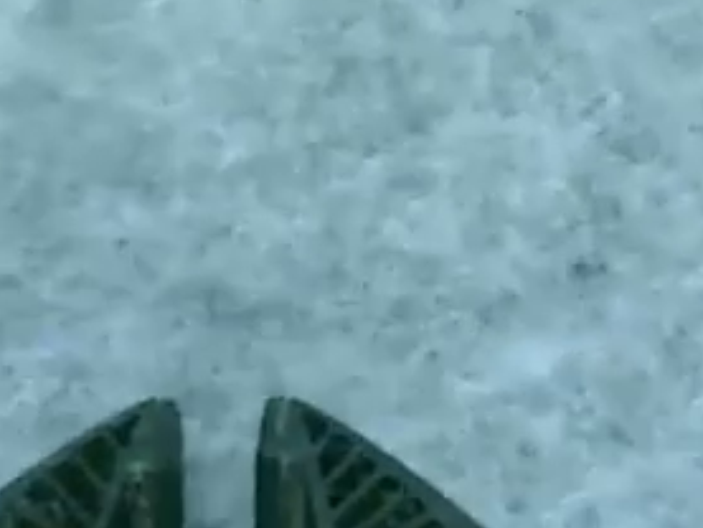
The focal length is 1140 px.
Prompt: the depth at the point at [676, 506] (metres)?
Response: 0.130 m.

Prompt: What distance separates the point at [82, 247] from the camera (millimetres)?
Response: 120 mm.

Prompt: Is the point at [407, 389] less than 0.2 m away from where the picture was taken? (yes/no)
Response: Yes.

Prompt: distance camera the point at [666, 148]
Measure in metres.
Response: 0.129 m.

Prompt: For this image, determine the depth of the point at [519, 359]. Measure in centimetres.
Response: 12.7 cm.

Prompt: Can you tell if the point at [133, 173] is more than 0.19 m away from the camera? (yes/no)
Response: No.

